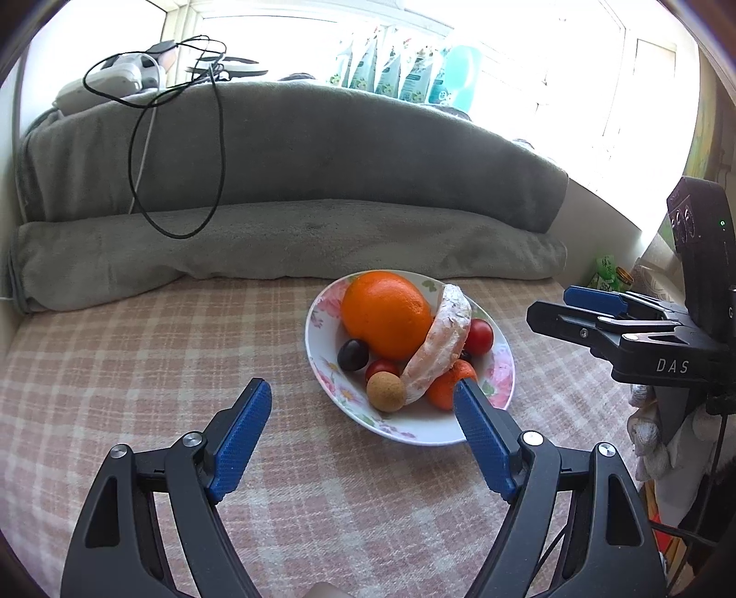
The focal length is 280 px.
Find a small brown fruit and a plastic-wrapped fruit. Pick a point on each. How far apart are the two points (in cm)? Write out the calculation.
Small brown fruit: pixel (386, 391), depth ≈ 18.1 cm
Plastic-wrapped fruit: pixel (441, 340), depth ≈ 18.9 cm
Offset across the image ≈ 5.1 cm
Depth offset = 18.9 - 18.1 = 0.8 cm
Distance = √(offset across the image² + depth offset²) = √(5.1² + 0.8²) = 5.2 cm
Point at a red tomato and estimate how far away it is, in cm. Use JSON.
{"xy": [480, 336], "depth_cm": 22.7}
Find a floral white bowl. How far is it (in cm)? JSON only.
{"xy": [501, 373], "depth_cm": 21.8}
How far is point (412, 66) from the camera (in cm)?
50.9
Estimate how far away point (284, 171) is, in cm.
26.3
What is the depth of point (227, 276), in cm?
27.6
